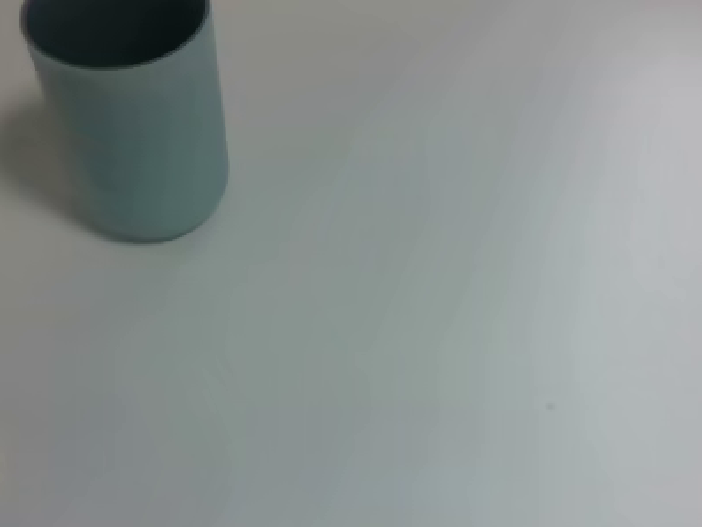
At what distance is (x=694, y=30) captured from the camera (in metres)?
0.551

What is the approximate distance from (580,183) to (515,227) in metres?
0.042

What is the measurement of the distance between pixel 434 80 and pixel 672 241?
14.4 cm

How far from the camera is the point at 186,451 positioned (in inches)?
15.17

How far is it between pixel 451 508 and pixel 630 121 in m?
0.226

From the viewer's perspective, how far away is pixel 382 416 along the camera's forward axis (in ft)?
1.296

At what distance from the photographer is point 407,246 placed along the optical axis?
0.453 meters

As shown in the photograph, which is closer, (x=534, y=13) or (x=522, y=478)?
(x=522, y=478)

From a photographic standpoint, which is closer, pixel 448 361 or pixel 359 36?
pixel 448 361

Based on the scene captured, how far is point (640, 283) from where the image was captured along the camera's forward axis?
17.25 inches

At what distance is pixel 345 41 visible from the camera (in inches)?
21.53

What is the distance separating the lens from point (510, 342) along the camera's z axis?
41.8 centimetres

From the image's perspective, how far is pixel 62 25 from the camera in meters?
0.417

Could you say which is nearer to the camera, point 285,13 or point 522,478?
point 522,478

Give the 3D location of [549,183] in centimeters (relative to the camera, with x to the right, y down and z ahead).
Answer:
(8.8, -3.6, 47.9)

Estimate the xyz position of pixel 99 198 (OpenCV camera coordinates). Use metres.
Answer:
(-0.102, -0.026, 0.435)

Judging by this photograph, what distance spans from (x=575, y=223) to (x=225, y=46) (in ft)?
0.660

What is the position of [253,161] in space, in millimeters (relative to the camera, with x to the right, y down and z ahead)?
(-44, -46, 488)

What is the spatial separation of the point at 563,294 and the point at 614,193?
6.5 centimetres

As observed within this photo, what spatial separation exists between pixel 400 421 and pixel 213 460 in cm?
7.1

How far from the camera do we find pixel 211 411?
397 mm
